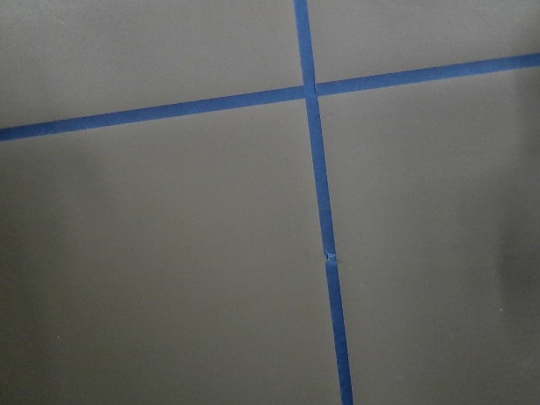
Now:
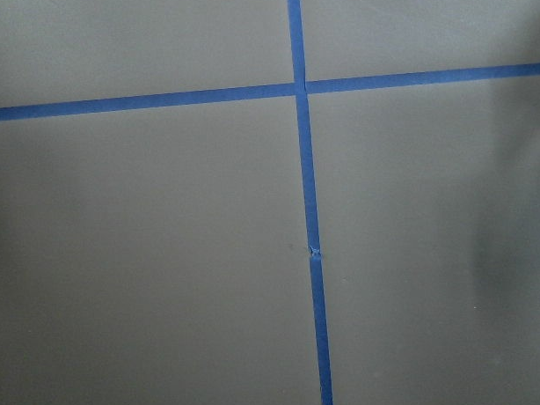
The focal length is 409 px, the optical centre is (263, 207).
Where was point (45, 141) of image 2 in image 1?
[62, 156]
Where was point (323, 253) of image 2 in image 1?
[339, 257]
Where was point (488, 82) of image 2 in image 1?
[512, 73]
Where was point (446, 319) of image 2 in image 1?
[470, 322]
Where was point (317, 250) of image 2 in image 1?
[333, 255]
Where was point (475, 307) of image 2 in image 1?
[501, 310]
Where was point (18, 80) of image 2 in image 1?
[33, 98]
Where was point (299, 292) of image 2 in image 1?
[316, 297]
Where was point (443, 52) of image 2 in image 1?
[462, 43]
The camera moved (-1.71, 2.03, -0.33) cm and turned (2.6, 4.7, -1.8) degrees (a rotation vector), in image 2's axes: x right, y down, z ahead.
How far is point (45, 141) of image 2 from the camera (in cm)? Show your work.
Same point in image 1: (62, 156)
Lens distortion: small
Corrected for the turn = (62, 156) rotated by (-2.6, -4.7, 1.8) degrees = (21, 166)
Shift in y = 166 - 141 = 25 px
Pixels from centre = 166 - 207 = -41 px
Depth = (focal length * move down - pixels from centre * move ahead) / shift = (409 * 2.03 - (-41) * (-0.33)) / 25 = (830.27 - 13.53) / 25 = 816.74 / 25 = 32.7 cm
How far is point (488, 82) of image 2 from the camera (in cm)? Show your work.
Same point in image 1: (512, 73)
Lens distortion: small
Corrected for the turn = (512, 73) rotated by (-2.6, -4.7, 1.8) degrees = (469, 106)
Shift in y = 106 - 82 = 24 px
Pixels from centre = 106 - 207 = -101 px
Depth = (focal length * move down - pixels from centre * move ahead) / shift = (409 * 2.03 - (-101) * (-0.33)) / 24 = (830.27 - 33.33) / 24 = 796.94 / 24 = 33.2 cm
